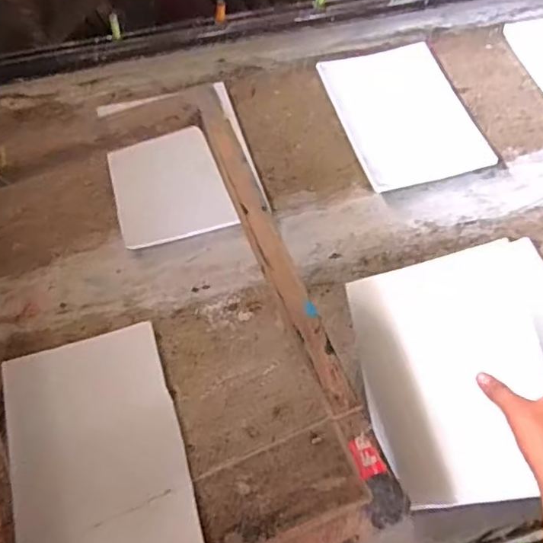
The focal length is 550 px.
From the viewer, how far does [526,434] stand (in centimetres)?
55.7

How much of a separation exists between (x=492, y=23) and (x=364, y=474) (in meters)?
0.858

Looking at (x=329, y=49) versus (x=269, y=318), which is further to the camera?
(x=329, y=49)

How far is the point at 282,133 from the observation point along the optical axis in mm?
872

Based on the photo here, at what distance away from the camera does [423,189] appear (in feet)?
2.781

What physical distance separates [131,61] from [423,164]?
1.678 ft

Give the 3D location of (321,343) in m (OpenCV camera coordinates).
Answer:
(0.048, 0.071, 0.569)

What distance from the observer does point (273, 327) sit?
737 mm

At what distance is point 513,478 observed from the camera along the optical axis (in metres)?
0.598

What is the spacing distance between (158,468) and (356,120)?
0.595 m

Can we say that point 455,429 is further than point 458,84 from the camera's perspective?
No

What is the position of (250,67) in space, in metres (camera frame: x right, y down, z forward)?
(-0.037, -0.354, 0.926)

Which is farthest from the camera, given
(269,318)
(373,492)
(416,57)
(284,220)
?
(416,57)

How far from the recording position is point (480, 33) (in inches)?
39.65

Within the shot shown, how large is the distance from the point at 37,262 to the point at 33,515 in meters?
0.319

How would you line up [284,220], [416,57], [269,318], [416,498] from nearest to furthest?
1. [416,498]
2. [269,318]
3. [284,220]
4. [416,57]

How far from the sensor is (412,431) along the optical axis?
25.93 inches

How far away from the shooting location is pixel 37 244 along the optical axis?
29.69 inches

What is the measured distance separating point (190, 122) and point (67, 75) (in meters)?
0.386

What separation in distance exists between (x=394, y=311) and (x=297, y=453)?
207 mm

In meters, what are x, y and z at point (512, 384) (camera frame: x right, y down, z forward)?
(0.255, 0.119, 0.622)

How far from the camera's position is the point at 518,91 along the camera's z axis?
94.4cm

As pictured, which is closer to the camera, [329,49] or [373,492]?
[373,492]
